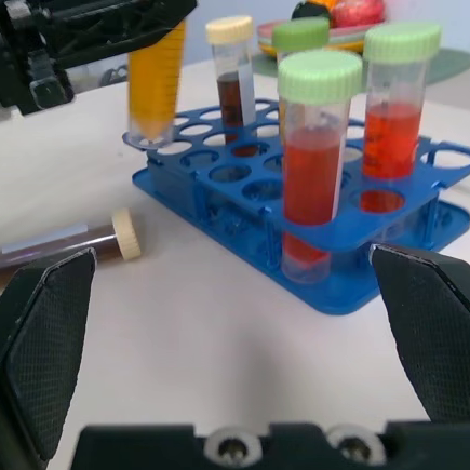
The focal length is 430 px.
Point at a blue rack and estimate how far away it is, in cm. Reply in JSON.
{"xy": [226, 191], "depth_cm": 24.6}
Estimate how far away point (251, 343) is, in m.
0.207
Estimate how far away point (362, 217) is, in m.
0.212
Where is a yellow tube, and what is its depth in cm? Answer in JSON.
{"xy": [153, 65], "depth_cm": 20.4}
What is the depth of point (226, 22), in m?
0.294
